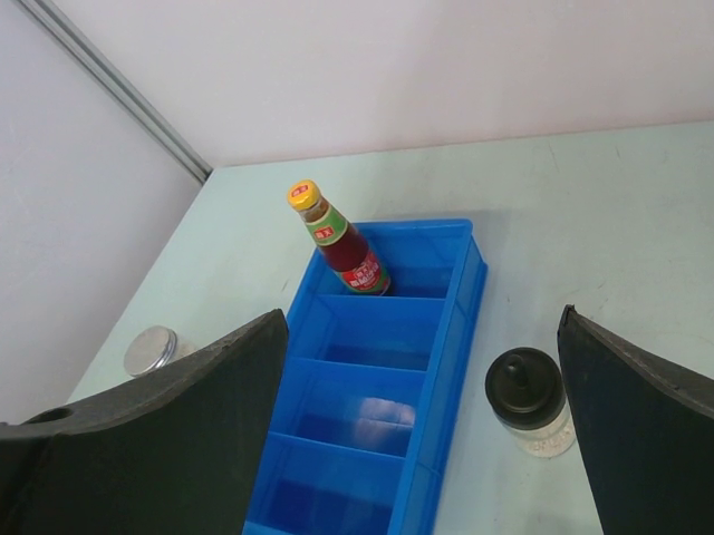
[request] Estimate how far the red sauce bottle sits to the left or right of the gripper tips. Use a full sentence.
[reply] The sideways correction needed to align the end effector with the red sauce bottle is 8.6cm to the left.
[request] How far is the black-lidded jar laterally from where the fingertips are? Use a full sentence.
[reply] The side-to-side move that centers the gripper on the black-lidded jar is 7.9cm to the right.
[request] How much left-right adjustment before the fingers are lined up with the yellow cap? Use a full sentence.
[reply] With respect to the gripper tips, the lateral displacement of the yellow cap is 11.7cm to the left.
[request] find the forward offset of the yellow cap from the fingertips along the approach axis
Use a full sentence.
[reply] Measured along the approach axis, the fingertips are short of the yellow cap by 27.4cm.
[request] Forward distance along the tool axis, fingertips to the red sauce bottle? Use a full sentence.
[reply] In the gripper's forward direction, the gap from the tips to the red sauce bottle measures 26.6cm.
